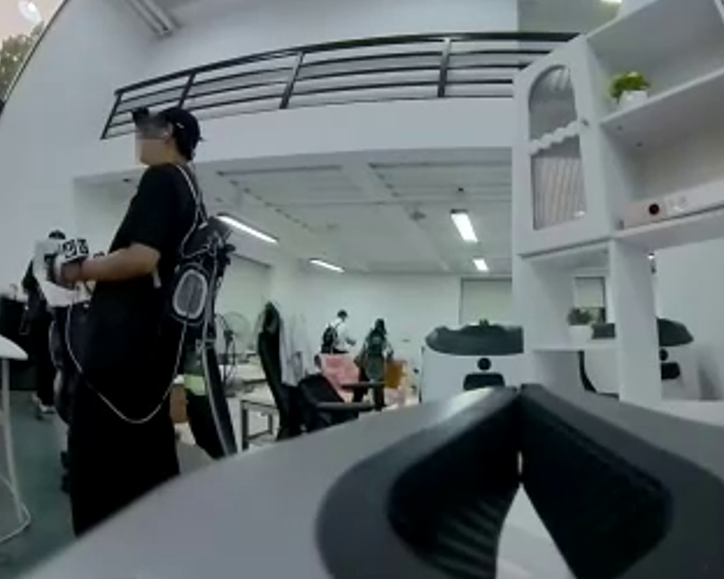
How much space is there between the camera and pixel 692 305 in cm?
124.0

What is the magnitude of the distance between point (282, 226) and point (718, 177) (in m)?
4.998

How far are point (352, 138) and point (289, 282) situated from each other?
127.69 inches

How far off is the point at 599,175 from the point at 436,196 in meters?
3.235

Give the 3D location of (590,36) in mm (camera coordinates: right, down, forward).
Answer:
(590, -727, 681)

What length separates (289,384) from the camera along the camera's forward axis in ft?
5.838

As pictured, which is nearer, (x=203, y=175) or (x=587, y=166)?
(x=587, y=166)

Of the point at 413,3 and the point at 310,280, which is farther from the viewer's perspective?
the point at 310,280

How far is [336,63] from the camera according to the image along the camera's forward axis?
3106 mm

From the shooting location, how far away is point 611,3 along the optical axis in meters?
2.561

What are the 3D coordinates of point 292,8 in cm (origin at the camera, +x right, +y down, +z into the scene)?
(-109.2, -313.9, 355.0)

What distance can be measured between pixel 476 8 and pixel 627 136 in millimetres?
3289

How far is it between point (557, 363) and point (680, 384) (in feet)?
2.782

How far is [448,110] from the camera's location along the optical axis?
2484mm

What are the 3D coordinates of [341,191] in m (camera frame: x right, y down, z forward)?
(-0.267, -1.069, 3.990)

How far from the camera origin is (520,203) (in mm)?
918

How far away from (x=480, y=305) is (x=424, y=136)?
2.783m

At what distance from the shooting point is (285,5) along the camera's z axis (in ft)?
11.804

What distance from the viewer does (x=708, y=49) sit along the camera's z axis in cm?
49.6

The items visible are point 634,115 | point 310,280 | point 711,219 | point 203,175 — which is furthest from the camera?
point 310,280

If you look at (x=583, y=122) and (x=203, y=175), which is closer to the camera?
(x=583, y=122)

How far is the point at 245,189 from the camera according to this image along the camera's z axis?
14.526 feet

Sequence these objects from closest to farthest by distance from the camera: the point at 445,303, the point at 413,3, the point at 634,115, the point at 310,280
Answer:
the point at 634,115 < the point at 413,3 < the point at 445,303 < the point at 310,280
